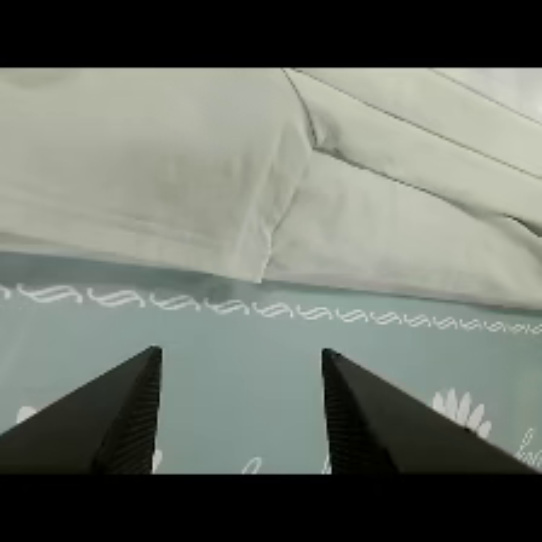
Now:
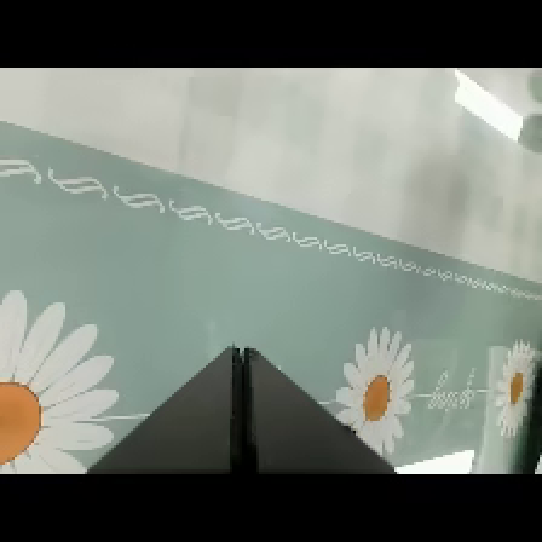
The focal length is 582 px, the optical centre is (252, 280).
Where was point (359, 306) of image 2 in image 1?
[418, 372]
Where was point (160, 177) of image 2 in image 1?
[194, 279]
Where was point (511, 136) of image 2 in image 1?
out of view
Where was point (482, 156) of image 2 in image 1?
out of view
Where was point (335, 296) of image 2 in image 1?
[389, 366]
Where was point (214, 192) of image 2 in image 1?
[249, 284]
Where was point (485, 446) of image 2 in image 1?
out of view
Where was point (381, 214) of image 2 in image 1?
[433, 276]
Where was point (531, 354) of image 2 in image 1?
out of view
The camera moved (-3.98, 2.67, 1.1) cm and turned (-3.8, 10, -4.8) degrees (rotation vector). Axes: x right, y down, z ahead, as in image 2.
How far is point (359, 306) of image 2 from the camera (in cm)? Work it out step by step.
Match in image 1: (418, 372)
Lens distortion: small
With the camera's turn undone = (418, 372) rotated by (3.8, -10, 4.8) degrees = (305, 339)
Parallax in x = 305 - 359 = -54 px
Pixels from centre = 305 - 252 = 53 px
Depth = (focal length * move right - pixels from centre * move ahead) / parallax = (582 * (-3.98) - 53 * 1.1) / (-54) = (-2316.36 - 58.3) / (-54) = -2374.66 / (-54) = 44.0 cm
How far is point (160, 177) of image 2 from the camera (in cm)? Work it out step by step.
Match in image 1: (194, 279)
Lens distortion: small
With the camera's turn undone = (194, 279) rotated by (3.8, -10, 4.8) degrees = (90, 230)
Parallax in x = 90 - 160 = -70 px
Pixels from centre = 90 - 252 = -162 px
Depth = (focal length * move right - pixels from centre * move ahead) / parallax = (582 * (-3.98) - (-162) * 1.1) / (-70) = (-2316.36 - (-178.2)) / (-70) = -2138.16 / (-70) = 30.5 cm
